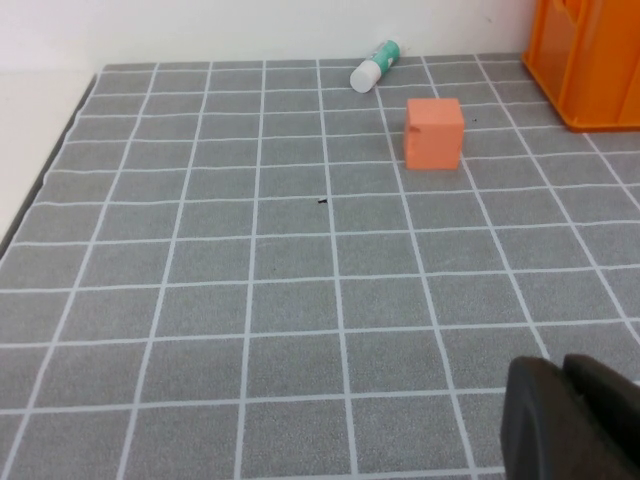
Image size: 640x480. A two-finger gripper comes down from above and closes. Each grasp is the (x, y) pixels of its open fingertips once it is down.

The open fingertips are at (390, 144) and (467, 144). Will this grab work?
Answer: Yes

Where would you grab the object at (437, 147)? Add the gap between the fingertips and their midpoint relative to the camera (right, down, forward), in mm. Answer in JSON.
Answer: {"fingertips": [[388, 144], [472, 148]], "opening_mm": 60, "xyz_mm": [83, -74, 441]}

